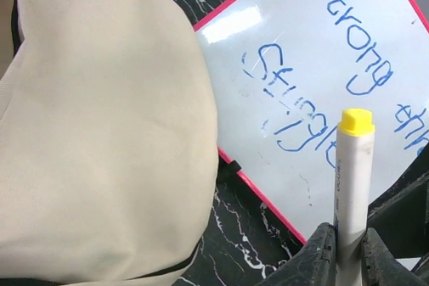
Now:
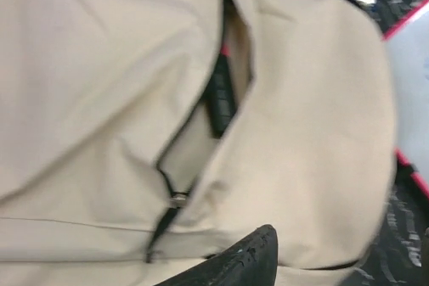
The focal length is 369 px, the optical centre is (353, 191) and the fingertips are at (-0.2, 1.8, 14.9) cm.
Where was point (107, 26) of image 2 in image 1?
out of view
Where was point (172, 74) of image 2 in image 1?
out of view
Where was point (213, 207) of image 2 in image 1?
out of view
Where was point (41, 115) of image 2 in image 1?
out of view
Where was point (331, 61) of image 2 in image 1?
[133, 42]
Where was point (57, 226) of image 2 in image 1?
out of view
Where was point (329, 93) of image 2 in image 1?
[133, 77]
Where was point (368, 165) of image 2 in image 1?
[188, 156]
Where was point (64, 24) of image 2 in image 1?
out of view
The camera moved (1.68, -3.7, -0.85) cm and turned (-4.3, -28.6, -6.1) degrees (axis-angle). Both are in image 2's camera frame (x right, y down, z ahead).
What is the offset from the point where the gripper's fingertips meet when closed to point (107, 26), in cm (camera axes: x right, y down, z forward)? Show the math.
Match in image 1: out of view, so can't triangulate
Estimated depth ≈ 25.7 cm
Right of the camera ≈ -17.5 cm
Down from the camera ≈ -11.7 cm
From the fingertips = (right, down, depth) − fingertips = (-17.5, -11.7, 25.7) − (-0.2, 1.8, 14.9) = (-17.3, -13.5, 10.8) cm
Between the fingers? no
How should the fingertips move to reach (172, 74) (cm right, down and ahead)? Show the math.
Match in image 1: out of view, so can't triangulate
Estimated depth ≈ 26.8 cm
Right of the camera ≈ -13.3 cm
Down from the camera ≈ -8.6 cm
From the fingertips = (right, down, depth) − fingertips = (-13.3, -8.6, 26.8) − (-0.2, 1.8, 14.9) = (-13.1, -10.4, 11.9) cm
Between the fingers? no
